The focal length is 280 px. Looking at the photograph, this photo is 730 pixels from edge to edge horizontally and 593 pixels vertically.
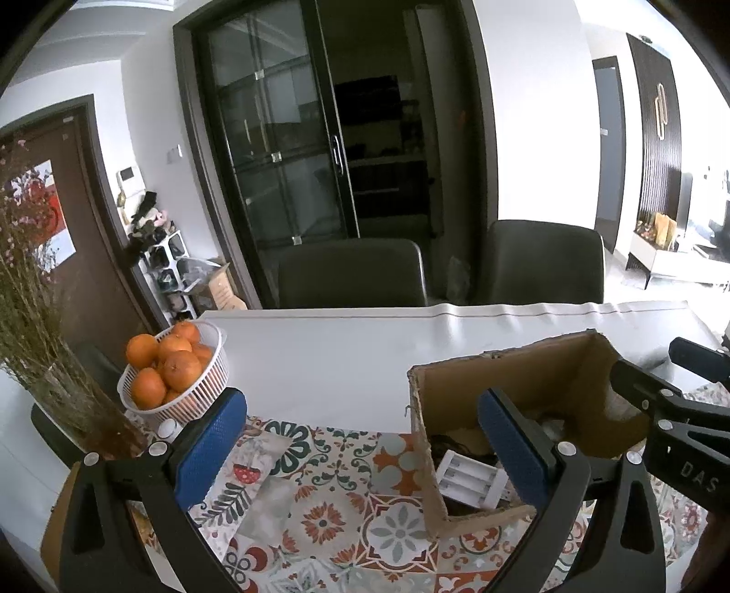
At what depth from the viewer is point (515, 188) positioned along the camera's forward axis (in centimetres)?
109.0

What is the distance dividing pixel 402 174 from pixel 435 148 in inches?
18.57

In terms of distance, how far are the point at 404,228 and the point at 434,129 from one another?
137.1 centimetres

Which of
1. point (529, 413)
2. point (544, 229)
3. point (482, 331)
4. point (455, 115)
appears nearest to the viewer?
point (529, 413)

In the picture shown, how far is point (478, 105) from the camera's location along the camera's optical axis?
929 millimetres

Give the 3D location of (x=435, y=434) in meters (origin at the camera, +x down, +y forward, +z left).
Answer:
(0.159, 0.325, -0.094)

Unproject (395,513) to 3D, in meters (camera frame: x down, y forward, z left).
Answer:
(0.239, 0.265, -0.040)

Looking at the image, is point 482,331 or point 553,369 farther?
point 482,331

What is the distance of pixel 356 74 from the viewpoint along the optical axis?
52.02 inches

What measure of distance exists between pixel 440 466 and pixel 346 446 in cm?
15.3

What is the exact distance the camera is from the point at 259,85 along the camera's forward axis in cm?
105.7

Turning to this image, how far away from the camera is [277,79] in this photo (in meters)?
1.033

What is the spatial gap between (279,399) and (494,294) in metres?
0.596

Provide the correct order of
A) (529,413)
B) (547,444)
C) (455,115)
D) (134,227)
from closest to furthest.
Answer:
(547,444) → (529,413) → (455,115) → (134,227)

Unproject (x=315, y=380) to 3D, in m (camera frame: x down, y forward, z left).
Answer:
(0.120, 0.465, 0.078)

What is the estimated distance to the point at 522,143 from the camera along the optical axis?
955mm

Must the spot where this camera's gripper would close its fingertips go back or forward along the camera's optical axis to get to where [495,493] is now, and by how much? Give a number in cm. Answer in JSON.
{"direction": "forward", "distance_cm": 8.0}

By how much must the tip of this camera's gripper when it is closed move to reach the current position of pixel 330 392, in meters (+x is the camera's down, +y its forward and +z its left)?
(0.098, 0.308, 0.051)

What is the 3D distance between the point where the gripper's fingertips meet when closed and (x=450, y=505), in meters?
0.219

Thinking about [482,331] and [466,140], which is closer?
[482,331]

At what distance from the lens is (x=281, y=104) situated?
1.124 metres

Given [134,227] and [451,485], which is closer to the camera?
[451,485]

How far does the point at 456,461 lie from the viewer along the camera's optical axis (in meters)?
0.247

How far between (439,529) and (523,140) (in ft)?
4.585

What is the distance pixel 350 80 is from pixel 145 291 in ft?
6.417

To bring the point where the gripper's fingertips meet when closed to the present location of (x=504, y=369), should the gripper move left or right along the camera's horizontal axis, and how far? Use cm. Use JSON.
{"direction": "right", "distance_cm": 14.8}

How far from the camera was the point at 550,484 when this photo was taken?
0.053 m
